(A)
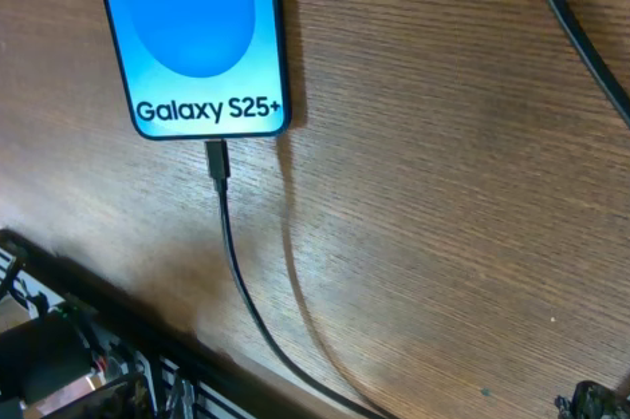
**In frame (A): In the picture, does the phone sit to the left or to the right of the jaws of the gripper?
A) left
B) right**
A

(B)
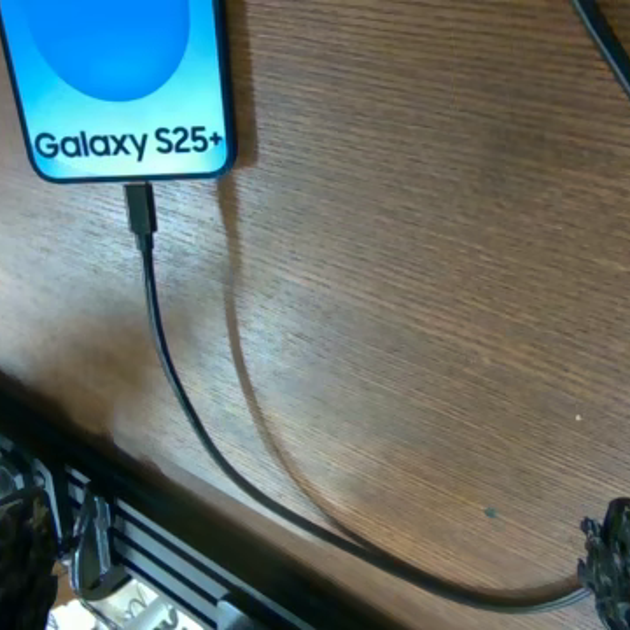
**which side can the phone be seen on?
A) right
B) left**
B

